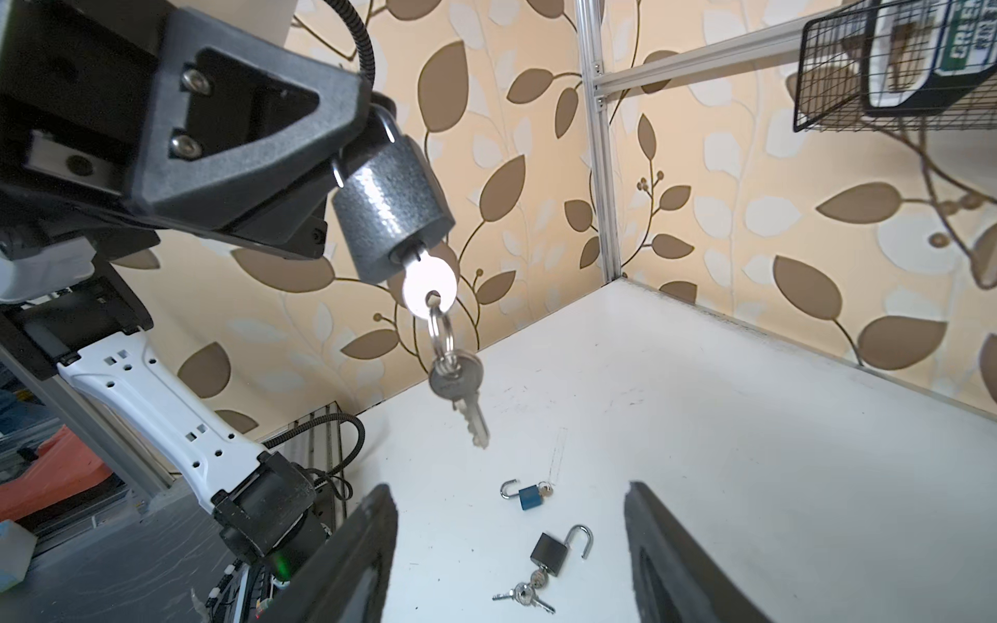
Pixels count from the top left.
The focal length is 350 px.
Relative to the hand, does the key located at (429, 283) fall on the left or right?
The key located at (429, 283)? left.
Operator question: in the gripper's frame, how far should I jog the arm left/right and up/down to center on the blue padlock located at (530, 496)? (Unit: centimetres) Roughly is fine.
It's 3 centimetres right and 31 centimetres down in the gripper's frame.
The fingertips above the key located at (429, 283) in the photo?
No.
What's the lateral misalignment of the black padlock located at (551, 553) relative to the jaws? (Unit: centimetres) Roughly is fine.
It comes to 5 centimetres right.
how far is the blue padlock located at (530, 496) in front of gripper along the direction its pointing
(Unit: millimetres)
228 millimetres in the pointing direction.
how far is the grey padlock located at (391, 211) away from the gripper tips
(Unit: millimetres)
Close to 80 millimetres.
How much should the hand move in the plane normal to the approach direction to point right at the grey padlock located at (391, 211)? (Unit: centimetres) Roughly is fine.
It's 3 centimetres left and 7 centimetres up.
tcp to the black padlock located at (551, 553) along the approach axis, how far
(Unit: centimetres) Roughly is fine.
I'd say 16 centimetres.
